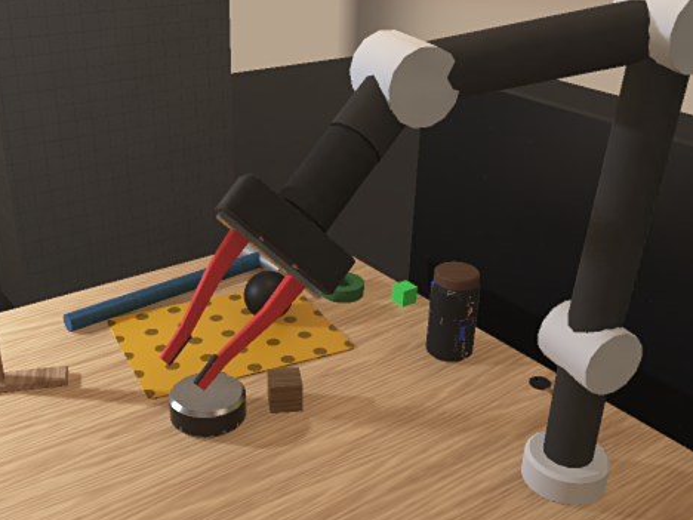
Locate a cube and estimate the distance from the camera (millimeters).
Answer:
(285,390), 934 millimeters

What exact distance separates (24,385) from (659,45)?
29.73 inches

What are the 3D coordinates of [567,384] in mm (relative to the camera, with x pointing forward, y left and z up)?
(793, -209, -118)

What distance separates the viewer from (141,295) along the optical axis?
1139 mm

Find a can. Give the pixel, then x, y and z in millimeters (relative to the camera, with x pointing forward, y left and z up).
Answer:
[208, 406], at (893, 149, -158)

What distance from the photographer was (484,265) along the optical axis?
1470 millimetres

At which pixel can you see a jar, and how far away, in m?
[453,311], 1.019 m

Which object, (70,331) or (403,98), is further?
(70,331)

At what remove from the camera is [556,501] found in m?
0.826

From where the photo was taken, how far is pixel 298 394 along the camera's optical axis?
0.940 metres

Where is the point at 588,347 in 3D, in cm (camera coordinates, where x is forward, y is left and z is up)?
(75.5, -21.7, -7.8)

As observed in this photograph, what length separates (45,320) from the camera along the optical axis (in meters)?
1.112

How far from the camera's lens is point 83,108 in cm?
257.9

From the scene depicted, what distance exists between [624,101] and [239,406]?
0.495 m

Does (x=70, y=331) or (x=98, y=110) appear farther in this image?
(x=98, y=110)

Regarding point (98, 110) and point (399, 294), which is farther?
point (98, 110)

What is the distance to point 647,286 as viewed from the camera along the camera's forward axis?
1.217m

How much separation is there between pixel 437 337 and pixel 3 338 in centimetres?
55.7

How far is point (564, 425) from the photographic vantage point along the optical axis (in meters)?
0.810

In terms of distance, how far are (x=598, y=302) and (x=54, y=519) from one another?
0.543 metres
